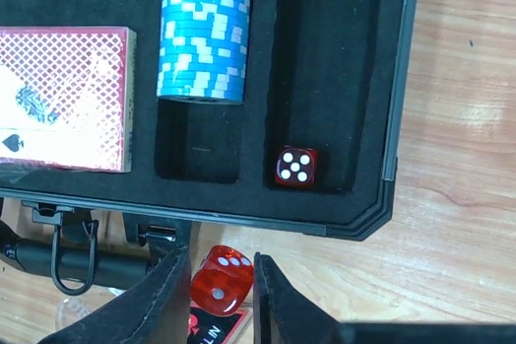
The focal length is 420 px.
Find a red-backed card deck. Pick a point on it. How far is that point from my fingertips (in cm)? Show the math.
Where the fingertips would meet: pixel (221, 259), depth: about 14.9 cm
Red-backed card deck: pixel (46, 73), depth: about 19.8 cm
Ahead = object depth - fingertip depth = 19.8 - 14.9 = 4.9 cm
Right of the fingertips: about -8.4 cm
Down from the fingertips: about -8.2 cm
Distance = sqrt(ahead^2 + right^2 + down^2) = sqrt(4.9^2 + (-8.4)^2 + (-8.2)^2) = 12.7 cm
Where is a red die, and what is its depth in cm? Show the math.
Pixel: (223, 280)
Opposite edges: (207, 311), (237, 251)
Apparent size = sqrt((237 - 207)^2 + (311 - 251)^2) = 67 px
Actual size: about 2.2 cm
Depth = focal length * actual size / apparent size = 420 * 2.2 / 67 = 13.8 cm
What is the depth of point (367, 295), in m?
0.235
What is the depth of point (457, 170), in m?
0.217
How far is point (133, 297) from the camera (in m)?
0.098
